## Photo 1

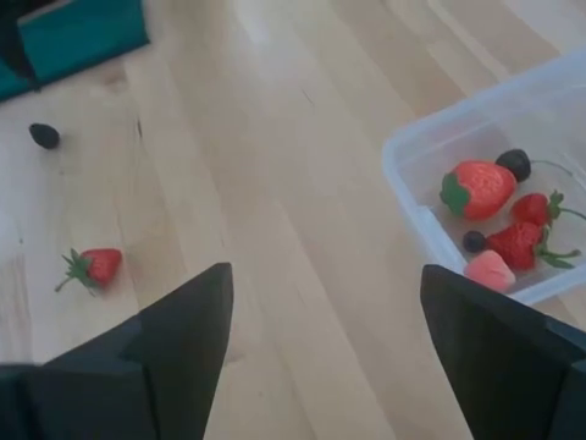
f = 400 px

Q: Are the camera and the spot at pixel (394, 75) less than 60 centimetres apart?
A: yes
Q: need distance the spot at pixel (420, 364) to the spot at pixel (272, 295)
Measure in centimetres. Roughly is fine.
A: 12 centimetres
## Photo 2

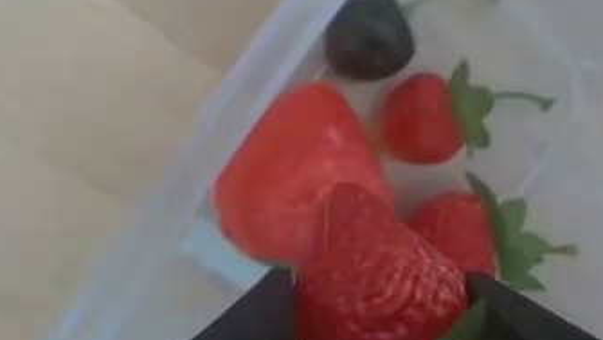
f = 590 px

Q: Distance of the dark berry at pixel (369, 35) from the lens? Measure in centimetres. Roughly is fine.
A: 16 centimetres
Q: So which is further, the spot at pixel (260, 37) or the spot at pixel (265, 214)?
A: the spot at pixel (260, 37)
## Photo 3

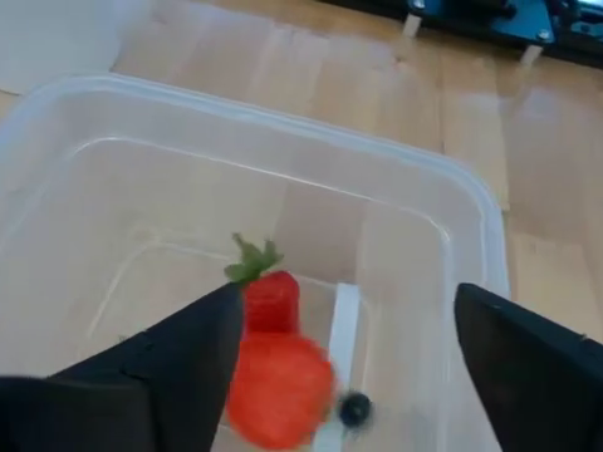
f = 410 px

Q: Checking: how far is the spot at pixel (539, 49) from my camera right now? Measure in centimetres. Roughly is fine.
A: 33 centimetres
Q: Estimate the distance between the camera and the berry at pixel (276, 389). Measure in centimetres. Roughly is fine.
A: 14 centimetres
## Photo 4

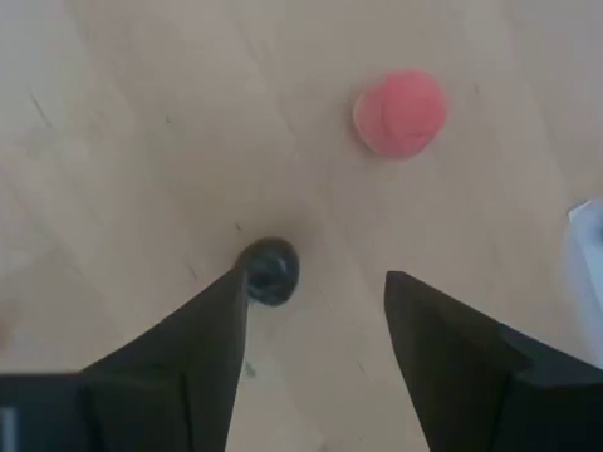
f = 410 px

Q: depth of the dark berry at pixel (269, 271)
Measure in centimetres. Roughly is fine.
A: 15 centimetres
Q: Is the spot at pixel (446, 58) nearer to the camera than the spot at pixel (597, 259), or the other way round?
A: the spot at pixel (446, 58)
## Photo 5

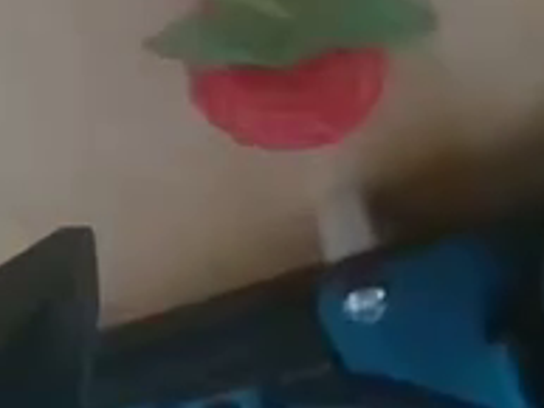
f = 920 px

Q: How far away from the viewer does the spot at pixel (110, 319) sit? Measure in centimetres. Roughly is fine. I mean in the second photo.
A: 18 centimetres
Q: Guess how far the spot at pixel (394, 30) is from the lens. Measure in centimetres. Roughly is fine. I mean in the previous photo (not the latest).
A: 15 centimetres
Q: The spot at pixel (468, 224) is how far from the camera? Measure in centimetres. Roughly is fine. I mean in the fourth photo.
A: 17 centimetres
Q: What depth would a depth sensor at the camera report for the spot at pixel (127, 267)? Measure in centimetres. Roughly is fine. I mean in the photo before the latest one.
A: 15 centimetres
